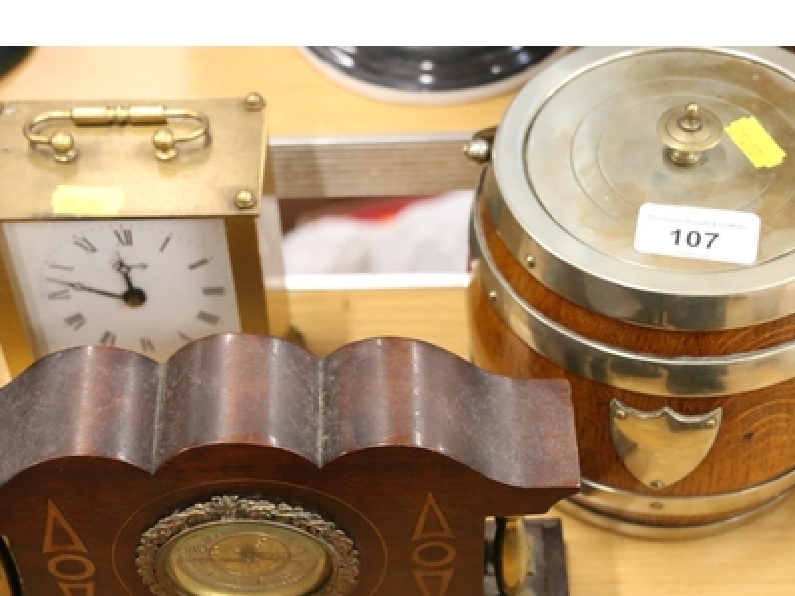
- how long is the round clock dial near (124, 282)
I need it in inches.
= 3.2
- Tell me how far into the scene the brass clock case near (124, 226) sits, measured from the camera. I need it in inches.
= 30.4
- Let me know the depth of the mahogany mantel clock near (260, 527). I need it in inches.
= 27.7
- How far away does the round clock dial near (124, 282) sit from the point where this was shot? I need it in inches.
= 31.3
